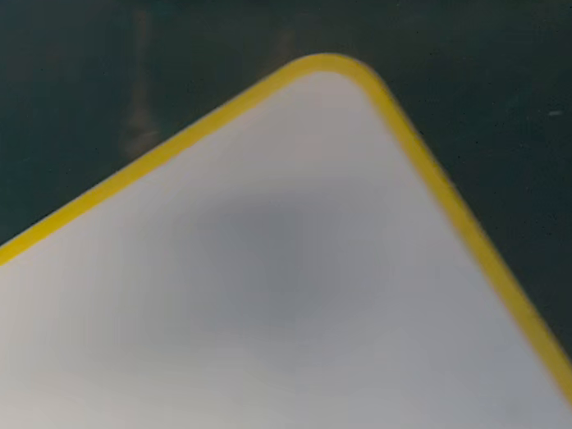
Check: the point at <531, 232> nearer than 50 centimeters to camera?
yes

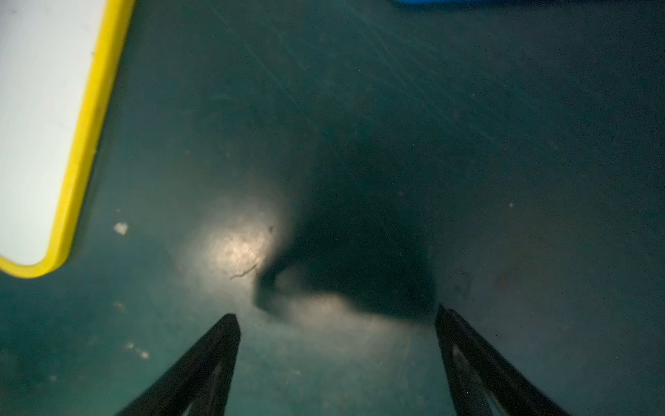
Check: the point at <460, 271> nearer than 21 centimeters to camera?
yes

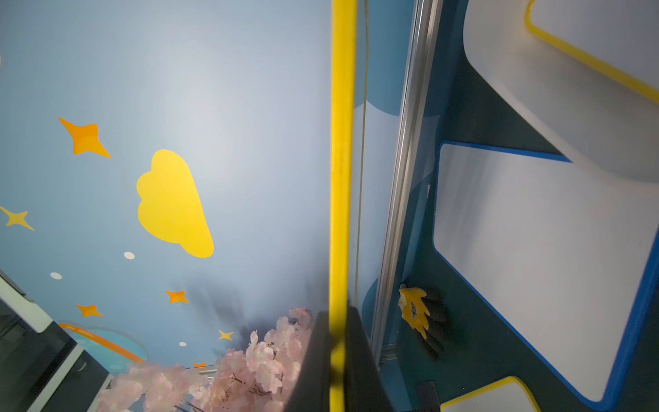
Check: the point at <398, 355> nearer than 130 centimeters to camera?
yes

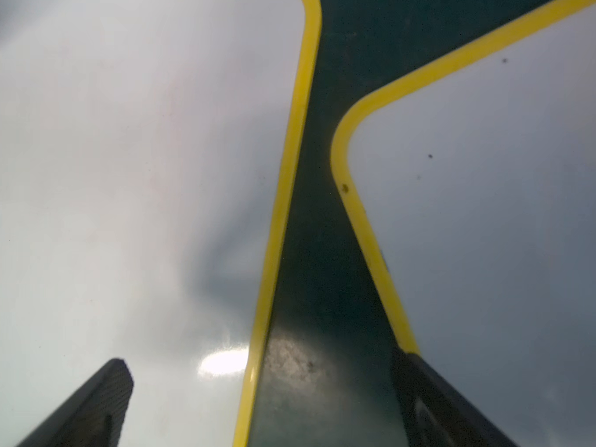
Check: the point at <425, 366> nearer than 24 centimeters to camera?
yes

